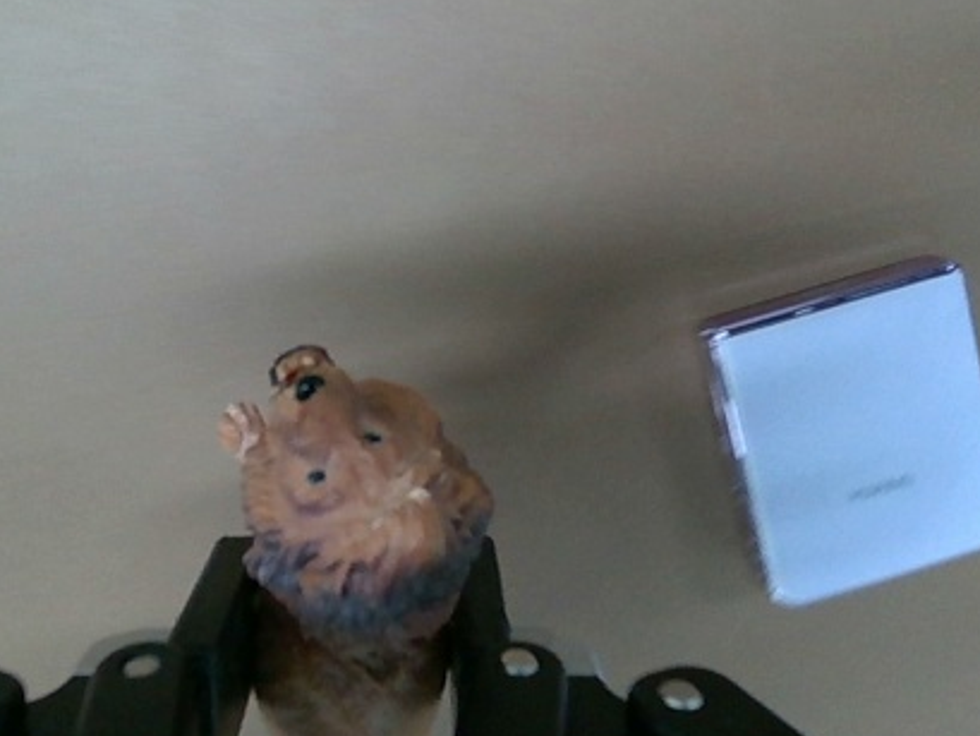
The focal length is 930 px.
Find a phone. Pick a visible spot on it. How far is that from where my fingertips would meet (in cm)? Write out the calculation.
Where the fingertips would meet: at (351, 591), depth ≈ 16.4 cm
Phone: at (847, 384), depth ≈ 26.0 cm
Forward = object depth − fingertip depth = 26.0 − 16.4 = 9.6 cm
Right of the fingertips ≈ 13.3 cm
Down from the fingertips ≈ -2.2 cm
Straight-line distance = √(forward² + right² + down²) = √(9.6² + 13.3² + (-2.2)²) = 16.5 cm
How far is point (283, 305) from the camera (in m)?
0.266
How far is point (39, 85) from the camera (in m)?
0.256
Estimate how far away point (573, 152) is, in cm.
26.2
